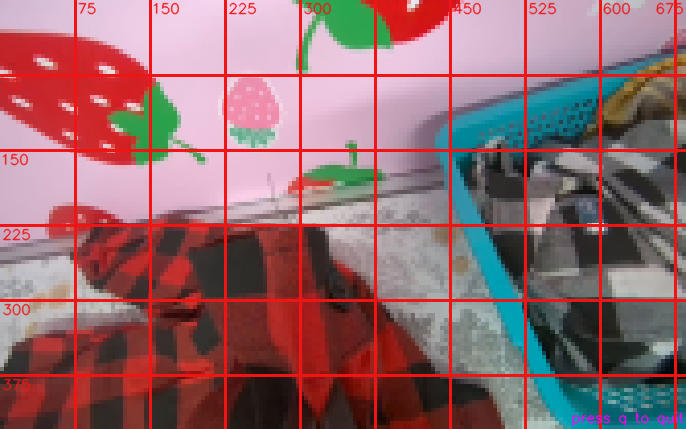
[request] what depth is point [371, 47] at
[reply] Maybe 27.8cm.
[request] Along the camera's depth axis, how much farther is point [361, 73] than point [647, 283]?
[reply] Looks like 7.0cm.
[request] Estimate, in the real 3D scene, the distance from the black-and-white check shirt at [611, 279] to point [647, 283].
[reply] Just about 1.9cm.
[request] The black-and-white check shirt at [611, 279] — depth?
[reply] 23.6cm, roughly.
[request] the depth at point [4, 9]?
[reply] Around 21.3cm.
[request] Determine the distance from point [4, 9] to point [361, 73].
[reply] It's about 29.7cm.
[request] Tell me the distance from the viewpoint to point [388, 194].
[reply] 41.9cm or so.
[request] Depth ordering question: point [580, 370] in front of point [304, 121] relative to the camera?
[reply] yes
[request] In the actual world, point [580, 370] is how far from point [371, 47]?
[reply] Roughly 30.3cm.
